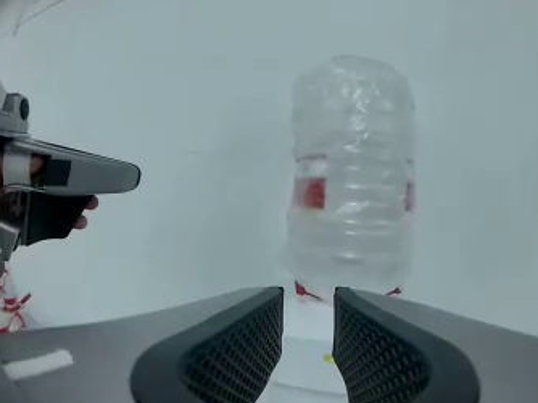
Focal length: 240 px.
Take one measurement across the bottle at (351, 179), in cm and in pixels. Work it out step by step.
Physical span ≈ 21.7 cm
Endpoints: (296, 178), (413, 182)
Apparent span = sqrt((413 - 296)^2 + (182 - 178)^2) = 117 px
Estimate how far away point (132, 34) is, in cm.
79.7
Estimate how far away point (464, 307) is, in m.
0.582
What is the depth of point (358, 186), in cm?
39.9
